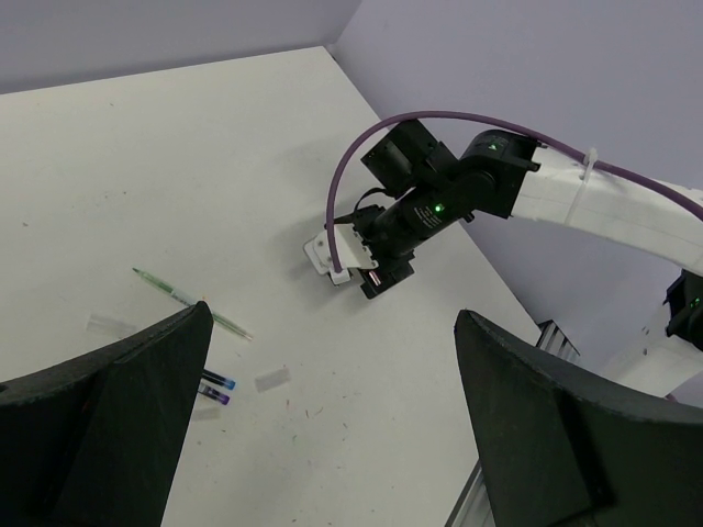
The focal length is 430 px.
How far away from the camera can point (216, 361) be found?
46.1 cm

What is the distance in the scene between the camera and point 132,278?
44.8 cm

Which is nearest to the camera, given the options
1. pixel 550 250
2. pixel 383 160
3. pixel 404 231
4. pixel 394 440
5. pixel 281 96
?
pixel 383 160

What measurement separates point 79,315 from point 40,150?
0.19 metres

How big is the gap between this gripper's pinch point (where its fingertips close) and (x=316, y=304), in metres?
0.42

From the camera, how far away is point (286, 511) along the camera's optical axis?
17.19 inches

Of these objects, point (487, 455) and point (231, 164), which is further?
point (231, 164)

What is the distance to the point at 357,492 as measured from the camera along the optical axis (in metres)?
0.49

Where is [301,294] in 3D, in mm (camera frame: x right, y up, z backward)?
(-63, -37, -558)

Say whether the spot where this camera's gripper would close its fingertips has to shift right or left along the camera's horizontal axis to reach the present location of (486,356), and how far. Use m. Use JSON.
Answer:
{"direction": "right", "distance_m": 0.043}

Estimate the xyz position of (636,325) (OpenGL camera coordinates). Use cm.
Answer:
(51.5, -10.6, -76.5)

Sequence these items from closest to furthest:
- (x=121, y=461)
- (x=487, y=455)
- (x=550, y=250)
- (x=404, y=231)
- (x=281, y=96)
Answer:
(x=121, y=461) < (x=487, y=455) < (x=404, y=231) < (x=281, y=96) < (x=550, y=250)

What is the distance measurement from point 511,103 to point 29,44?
2.184ft

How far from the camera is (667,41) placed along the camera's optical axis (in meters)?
0.57

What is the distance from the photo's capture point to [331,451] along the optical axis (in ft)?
1.61

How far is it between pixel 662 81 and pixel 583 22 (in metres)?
0.14

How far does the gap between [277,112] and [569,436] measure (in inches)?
26.71

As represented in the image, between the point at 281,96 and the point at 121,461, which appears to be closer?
the point at 121,461

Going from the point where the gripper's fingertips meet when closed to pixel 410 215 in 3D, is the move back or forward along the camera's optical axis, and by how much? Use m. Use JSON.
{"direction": "forward", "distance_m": 0.319}

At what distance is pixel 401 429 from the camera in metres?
0.56

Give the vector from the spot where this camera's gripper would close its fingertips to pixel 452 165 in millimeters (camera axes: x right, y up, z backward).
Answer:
(110, 120, -287)

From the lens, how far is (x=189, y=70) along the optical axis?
2.006 feet

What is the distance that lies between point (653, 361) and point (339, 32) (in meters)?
0.77

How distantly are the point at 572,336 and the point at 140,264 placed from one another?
78.6 centimetres

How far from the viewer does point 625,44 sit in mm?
599

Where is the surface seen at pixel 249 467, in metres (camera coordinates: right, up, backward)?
(-0.102, -0.205, -0.435)

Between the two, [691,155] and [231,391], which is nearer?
[231,391]
